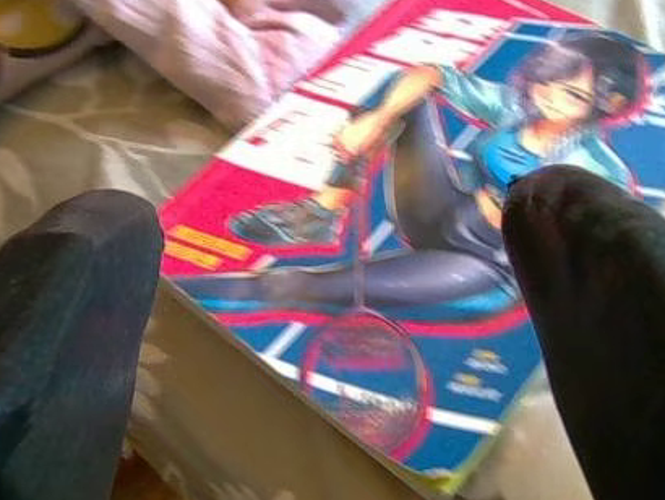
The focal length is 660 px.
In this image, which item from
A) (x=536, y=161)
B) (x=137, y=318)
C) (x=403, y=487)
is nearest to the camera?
(x=137, y=318)

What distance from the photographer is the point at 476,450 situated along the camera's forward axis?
0.195m

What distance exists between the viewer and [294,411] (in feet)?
0.740

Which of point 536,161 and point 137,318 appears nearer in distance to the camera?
point 137,318

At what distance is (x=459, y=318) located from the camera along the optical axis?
0.713 ft

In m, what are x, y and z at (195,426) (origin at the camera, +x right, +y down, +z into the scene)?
(-0.054, 0.069, 0.249)

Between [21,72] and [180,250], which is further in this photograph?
[21,72]

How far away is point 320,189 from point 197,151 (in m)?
0.062

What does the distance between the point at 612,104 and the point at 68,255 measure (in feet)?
0.824

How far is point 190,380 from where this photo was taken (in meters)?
0.248

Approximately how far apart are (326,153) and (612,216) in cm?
19.1

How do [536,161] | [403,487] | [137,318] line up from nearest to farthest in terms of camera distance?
[137,318]
[403,487]
[536,161]

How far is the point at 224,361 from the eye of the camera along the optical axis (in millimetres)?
240

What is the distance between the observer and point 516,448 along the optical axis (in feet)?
0.657

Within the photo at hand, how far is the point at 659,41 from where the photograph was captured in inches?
11.63

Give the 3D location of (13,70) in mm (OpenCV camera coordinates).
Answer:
(-143, -80, 294)

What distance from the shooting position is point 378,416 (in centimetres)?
20.3

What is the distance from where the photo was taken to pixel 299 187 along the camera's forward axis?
25.0 cm

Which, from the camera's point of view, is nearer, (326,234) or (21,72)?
(326,234)

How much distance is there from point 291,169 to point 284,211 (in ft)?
0.065

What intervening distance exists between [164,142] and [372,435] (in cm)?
15.7

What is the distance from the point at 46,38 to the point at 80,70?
0.063 ft

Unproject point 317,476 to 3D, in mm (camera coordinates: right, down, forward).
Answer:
(-6, 79, 222)
